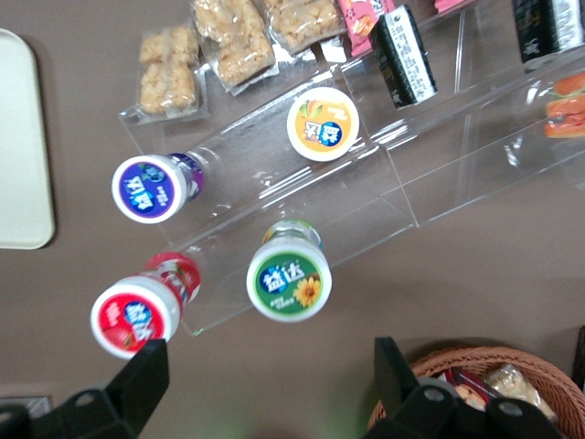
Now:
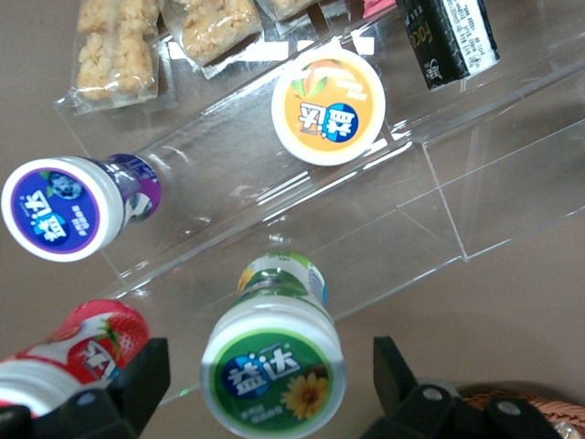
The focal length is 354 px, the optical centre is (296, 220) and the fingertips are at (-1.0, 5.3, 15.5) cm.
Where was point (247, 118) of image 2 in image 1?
[266, 128]
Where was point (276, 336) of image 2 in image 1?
[290, 255]
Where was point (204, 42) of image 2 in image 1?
[234, 71]
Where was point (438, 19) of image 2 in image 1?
[396, 66]
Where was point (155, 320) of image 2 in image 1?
[203, 268]
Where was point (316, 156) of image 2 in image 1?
[315, 155]
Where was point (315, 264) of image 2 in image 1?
[314, 228]
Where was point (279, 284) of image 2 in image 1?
[291, 233]
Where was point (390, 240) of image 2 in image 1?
[365, 212]
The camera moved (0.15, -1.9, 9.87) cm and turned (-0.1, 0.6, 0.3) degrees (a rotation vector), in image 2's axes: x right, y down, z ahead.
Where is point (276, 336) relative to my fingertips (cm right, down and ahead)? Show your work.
In image 1: (290, 255)
Lens distortion: small
Corrected for the turn = (290, 255) rotated by (0.1, -0.6, -0.3) degrees = (286, 254)
Shift in y = 254 - 336 = -82 px
Pixels from centre = 254 - 220 = 34 px
Depth = (focal length · move down - pixels from centre · move ahead) / shift = (354 · (-1.9) - 34 · 9.87) / (-82) = (-672.6 - 335.58) / (-82) = -1008.18 / (-82) = 12.3 cm
Right of the camera = (x - centre x) · depth / focal length = (276 - 296) · 12.3 / 354 = -0.7 cm
Down from the camera = (y - centre y) · depth / focal length = (336 - 220) · 12.3 / 354 = 4.0 cm
Offset = (right, down, depth) - fingertips = (-0.7, 4.0, 12.3) - (-1.0, 5.3, 15.5) = (0.3, -1.3, -3.2) cm
Is that point where the fingertips would close? maybe
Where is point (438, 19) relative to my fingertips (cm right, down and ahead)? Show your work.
In image 1: (396, 66)
Lens distortion: small
Corrected for the turn = (396, 66) rotated by (0.1, -0.6, -0.3) degrees = (391, 65)
Shift in x = 391 - 438 = -47 px
Pixels from centre = 391 - 296 = 95 px
Depth = (focal length · move right - pixels from centre · move ahead) / shift = (354 · 0.15 - 95 · 9.87) / (-47) = (53.1 - 937.65) / (-47) = -884.55 / (-47) = 18.8 cm
Right of the camera = (x - centre x) · depth / focal length = (438 - 296) · 18.8 / 354 = 7.5 cm
Down from the camera = (y - centre y) · depth / focal length = (19 - 220) · 18.8 / 354 = -10.7 cm
Offset = (right, down, depth) - fingertips = (7.5, -10.7, 18.8) - (-1.0, 5.3, 15.5) = (8.5, -16.0, 3.3) cm
Is that point where the fingertips would close? no
